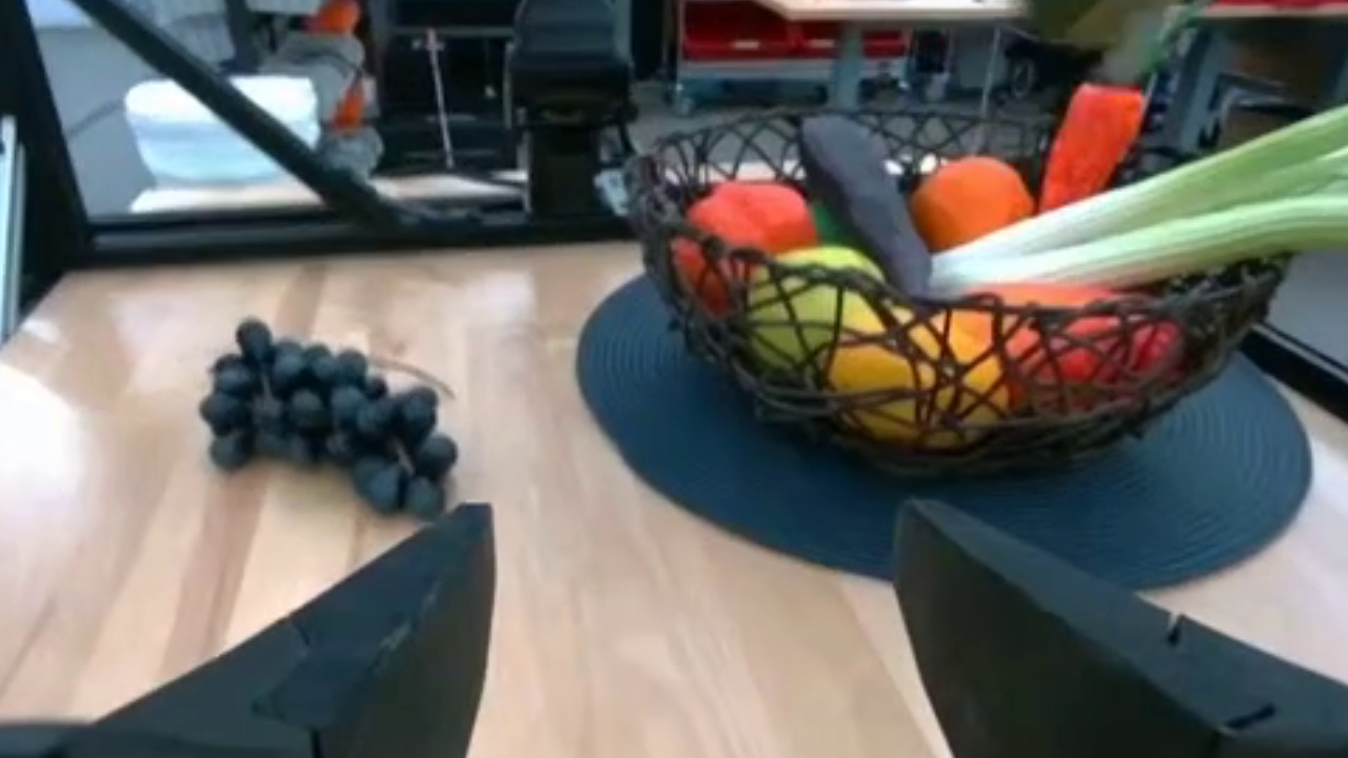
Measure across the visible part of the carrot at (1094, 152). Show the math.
Real size ≈ 3.6 cm
Edges: (1057, 136), (1122, 164)
Size in the image = √((1122 - 1057)² + (164 - 136)²) = 71 px
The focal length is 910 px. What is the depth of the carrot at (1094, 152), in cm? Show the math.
Distance from the camera = focal length × real size / size in the image = 910 × 3.6 / 71 = 46.1 cm
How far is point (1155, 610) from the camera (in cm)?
7.5
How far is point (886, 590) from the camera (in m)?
0.35
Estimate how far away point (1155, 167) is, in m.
0.49
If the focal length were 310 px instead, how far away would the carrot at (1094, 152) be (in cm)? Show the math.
Distance from the camera = focal length × real size / size in the image = 310 × 3.6 / 71 = 15.7 cm
